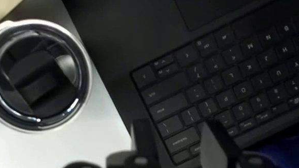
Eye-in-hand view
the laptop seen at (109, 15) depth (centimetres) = 36
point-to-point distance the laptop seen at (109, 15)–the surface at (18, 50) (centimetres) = 15
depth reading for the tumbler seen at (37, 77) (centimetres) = 23
